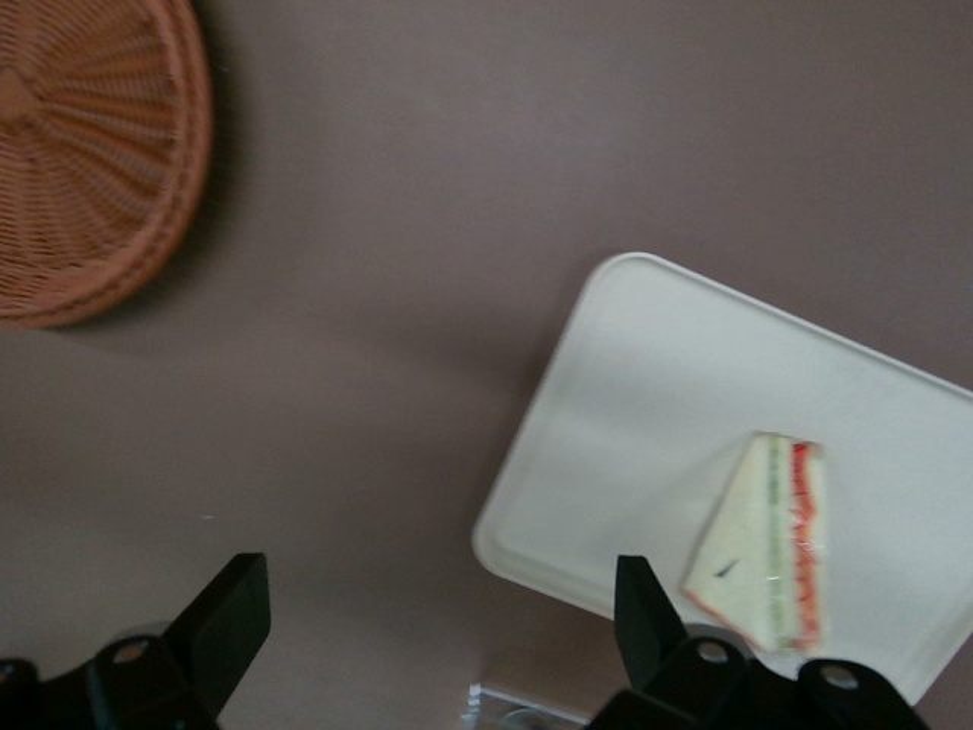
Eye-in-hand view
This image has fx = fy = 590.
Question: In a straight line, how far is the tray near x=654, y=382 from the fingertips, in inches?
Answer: Estimated at 11.4in.

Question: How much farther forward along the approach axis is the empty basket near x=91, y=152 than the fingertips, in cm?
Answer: About 25.6cm, forward only.

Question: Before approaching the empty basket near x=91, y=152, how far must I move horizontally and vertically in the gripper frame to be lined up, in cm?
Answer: Go 25.1cm to the left and 15.8cm up.

